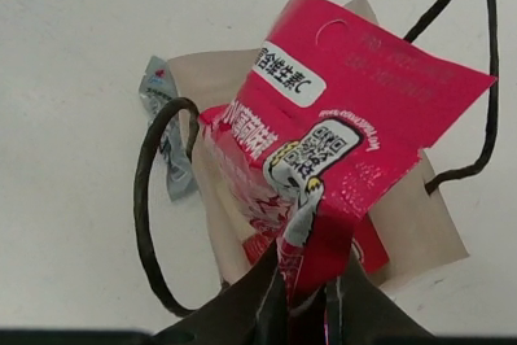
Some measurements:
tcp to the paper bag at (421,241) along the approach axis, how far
0.035 m

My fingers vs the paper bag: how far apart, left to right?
0.042 m to the right

